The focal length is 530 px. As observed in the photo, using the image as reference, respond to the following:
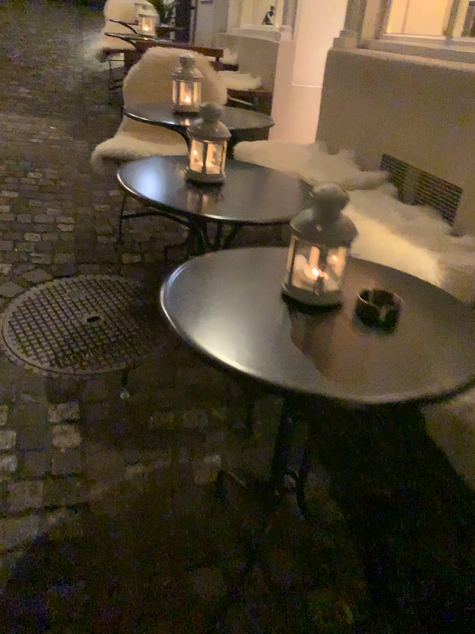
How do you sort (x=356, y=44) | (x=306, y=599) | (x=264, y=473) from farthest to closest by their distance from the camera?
(x=356, y=44), (x=264, y=473), (x=306, y=599)

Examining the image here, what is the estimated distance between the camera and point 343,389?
2.37 feet

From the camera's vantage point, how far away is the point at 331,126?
8.53 ft

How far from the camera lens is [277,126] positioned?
11.4 feet

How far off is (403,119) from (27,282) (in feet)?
5.63

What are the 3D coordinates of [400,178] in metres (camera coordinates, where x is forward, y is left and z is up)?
(2.01, -0.63, 0.50)

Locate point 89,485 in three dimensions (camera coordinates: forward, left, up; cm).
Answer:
(149, 42, -50)

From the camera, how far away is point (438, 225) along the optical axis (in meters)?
1.76

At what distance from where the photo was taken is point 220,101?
2.63 m

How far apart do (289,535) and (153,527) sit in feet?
1.18

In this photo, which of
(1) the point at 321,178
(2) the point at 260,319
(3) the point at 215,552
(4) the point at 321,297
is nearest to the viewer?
(2) the point at 260,319

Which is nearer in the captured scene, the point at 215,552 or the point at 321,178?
the point at 215,552

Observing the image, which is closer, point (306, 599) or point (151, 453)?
point (306, 599)

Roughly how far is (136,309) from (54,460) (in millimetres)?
848

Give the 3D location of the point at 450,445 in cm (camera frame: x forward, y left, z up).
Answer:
(115, -47, -30)

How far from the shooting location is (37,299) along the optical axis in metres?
2.25

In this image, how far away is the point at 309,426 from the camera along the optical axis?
1.67 m

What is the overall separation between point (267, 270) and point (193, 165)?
0.54m

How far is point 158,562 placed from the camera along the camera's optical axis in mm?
1316

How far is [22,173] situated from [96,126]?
1389mm

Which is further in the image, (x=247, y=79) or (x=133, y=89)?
(x=247, y=79)

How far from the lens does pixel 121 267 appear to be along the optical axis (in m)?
2.54

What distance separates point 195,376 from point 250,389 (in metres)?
0.22
